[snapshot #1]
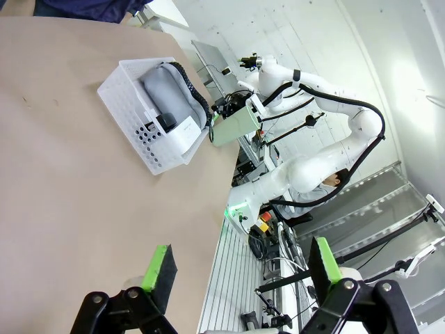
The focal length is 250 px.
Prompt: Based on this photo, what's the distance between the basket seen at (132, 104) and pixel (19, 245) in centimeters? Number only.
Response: 28.4

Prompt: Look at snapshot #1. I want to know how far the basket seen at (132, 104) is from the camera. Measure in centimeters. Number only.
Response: 39.5

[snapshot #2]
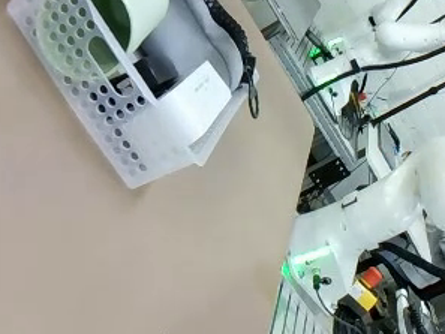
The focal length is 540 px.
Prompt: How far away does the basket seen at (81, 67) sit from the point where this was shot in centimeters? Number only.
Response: 42.5

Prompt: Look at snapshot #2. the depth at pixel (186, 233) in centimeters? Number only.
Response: 51.9

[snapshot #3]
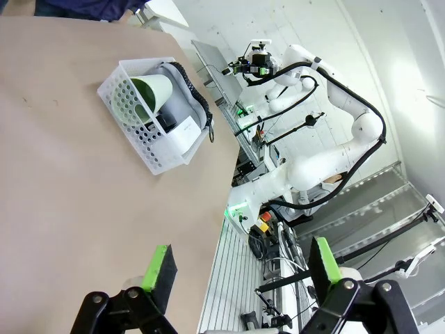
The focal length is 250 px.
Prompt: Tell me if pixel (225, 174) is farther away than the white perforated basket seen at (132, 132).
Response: yes

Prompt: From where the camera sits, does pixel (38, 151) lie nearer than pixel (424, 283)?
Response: yes

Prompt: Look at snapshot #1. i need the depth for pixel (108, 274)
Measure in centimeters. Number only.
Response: 27.5

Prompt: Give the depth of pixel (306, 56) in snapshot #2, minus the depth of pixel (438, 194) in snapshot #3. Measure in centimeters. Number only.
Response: -44.7

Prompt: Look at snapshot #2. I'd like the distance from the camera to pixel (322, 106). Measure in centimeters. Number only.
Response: 206.7

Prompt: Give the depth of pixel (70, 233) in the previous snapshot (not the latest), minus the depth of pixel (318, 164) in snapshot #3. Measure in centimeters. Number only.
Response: -47.3

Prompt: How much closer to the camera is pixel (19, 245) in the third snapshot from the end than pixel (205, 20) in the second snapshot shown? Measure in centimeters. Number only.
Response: 41.5

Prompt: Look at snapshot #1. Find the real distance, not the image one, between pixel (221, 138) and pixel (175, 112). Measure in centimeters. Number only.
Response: 28.9

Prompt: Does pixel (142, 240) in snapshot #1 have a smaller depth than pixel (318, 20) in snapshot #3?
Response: yes

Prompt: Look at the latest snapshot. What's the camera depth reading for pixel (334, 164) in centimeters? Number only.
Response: 83.1

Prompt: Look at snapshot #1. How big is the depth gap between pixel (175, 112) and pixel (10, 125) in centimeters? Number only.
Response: 36.0

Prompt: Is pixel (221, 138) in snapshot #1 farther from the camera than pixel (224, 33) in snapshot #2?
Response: yes

